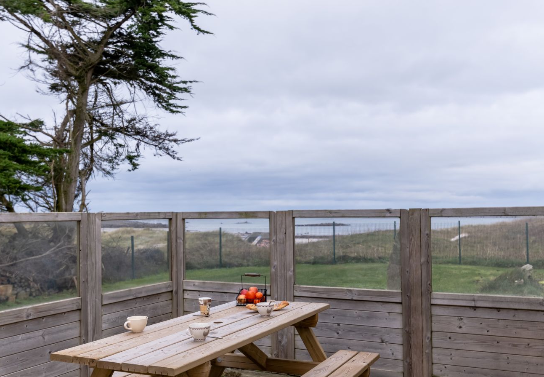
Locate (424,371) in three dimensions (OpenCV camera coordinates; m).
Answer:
(1.44, 1.73, 4.55)

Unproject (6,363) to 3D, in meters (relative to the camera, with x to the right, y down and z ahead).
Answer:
(-2.13, 1.40, 3.86)

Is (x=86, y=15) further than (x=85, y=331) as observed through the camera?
Yes

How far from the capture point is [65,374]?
4381 millimetres

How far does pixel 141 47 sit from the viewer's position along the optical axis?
14508 mm

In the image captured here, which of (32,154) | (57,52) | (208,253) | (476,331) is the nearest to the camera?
(476,331)

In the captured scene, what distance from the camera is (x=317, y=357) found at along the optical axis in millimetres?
4261

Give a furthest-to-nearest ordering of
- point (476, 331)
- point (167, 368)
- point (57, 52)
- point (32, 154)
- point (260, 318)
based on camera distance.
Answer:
point (57, 52)
point (32, 154)
point (476, 331)
point (260, 318)
point (167, 368)

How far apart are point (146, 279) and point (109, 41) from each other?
11.1 metres

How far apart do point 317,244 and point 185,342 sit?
2362mm

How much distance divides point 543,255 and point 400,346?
1.54m

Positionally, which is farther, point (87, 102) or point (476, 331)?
point (87, 102)

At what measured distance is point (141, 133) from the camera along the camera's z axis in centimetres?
1496

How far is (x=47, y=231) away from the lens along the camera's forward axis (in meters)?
4.28

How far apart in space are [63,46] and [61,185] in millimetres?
4099

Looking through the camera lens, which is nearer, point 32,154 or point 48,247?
point 48,247

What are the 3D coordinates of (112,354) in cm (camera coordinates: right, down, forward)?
(-92, 95, 276)

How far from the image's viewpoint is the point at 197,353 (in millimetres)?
2738

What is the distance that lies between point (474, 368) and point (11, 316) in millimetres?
4050

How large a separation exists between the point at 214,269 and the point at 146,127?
33.8ft

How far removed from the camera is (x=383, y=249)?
189 inches

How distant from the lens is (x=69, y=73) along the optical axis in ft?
44.9

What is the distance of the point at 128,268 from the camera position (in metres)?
5.21
